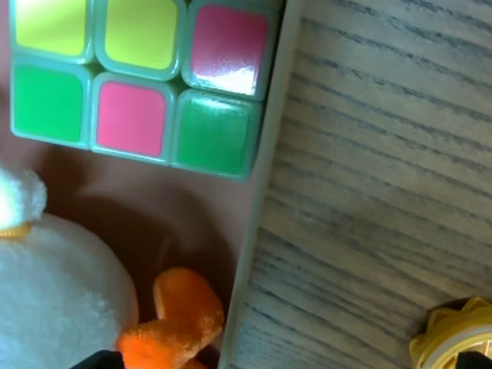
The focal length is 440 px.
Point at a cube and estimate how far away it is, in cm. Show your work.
Location: (49, 83)
Edges: (49, 141), (51, 62)
Size in pixels = sqrt((51 - 49)**2 + (141 - 62)**2) = 79 px
Real size ~ 1.8 cm
Distance from the camera = focal length * real size / size in pixels = 440 * 1.8 / 79 = 10.0 cm
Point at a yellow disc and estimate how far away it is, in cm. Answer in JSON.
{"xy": [485, 330], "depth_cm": 15.4}
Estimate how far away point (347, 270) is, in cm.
17.2
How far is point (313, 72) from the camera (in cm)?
14.8
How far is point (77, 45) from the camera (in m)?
0.099
